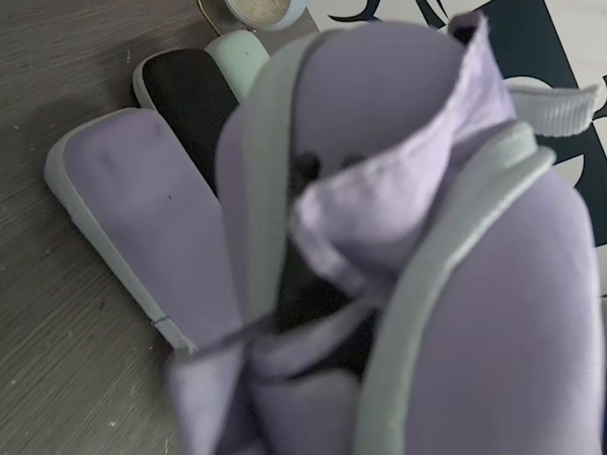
For this image, determine the depth of the spot at pixel (541, 41). [cm] 60.0 centimetres
For this image, determine the depth of the spot at pixel (575, 62). [cm] 59.4 centimetres
For this image, determine the depth of the black sleeve located at (190, 92). [cm] 37.9 centimetres
For this image, determine the depth of the spot at pixel (169, 145). [cm] 33.6 centimetres
For this image, determine the depth of the spot at pixel (203, 19). [cm] 47.3 centimetres
For this image, determine the depth of the spot at pixel (37, 134). [cm] 32.4 centimetres
How far would I have to move to get from the spot at pixel (575, 62) to the black sleeve located at (190, 92) in a straight line? [cm] 53.6 centimetres
